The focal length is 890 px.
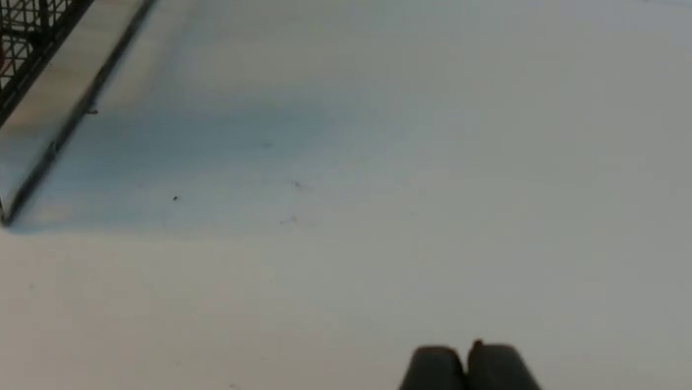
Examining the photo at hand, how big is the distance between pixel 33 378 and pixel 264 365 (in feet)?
0.237

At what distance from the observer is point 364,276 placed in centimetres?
34.4

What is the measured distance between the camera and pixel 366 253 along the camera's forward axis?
0.355 m

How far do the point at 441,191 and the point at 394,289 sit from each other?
0.218 feet

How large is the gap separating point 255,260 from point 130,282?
0.045m

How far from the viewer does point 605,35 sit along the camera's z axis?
518 mm

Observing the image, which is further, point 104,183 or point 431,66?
point 431,66

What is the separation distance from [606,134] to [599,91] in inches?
1.60

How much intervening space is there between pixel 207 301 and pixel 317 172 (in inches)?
3.49

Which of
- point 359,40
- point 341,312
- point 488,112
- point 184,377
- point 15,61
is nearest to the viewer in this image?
point 184,377

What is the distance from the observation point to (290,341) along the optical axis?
31.6cm

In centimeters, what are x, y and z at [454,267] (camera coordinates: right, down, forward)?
(4.3, 2.9, 35.1)

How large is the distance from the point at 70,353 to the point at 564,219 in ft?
0.666

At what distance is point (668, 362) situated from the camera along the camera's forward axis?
1.044 ft

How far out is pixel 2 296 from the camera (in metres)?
0.325

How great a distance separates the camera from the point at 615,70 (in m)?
0.486

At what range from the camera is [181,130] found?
0.411 m

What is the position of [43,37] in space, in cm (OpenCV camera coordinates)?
(-12.0, -6.3, 37.2)

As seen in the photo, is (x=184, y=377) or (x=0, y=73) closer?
(x=184, y=377)

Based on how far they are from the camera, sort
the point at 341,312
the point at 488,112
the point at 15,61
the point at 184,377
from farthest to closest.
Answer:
the point at 488,112 > the point at 15,61 > the point at 341,312 > the point at 184,377

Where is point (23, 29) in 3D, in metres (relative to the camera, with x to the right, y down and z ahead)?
(-0.130, -0.068, 0.379)

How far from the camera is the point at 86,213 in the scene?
36.3 centimetres

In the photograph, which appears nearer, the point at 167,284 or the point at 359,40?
the point at 167,284
